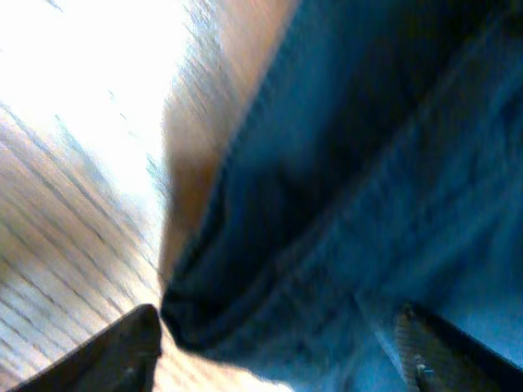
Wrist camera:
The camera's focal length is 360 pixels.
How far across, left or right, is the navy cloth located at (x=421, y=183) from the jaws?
0.034 meters to the right
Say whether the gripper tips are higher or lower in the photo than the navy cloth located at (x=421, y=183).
lower
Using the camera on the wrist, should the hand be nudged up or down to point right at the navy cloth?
up
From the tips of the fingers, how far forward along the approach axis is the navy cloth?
0.006 meters
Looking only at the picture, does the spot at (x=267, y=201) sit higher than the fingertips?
yes
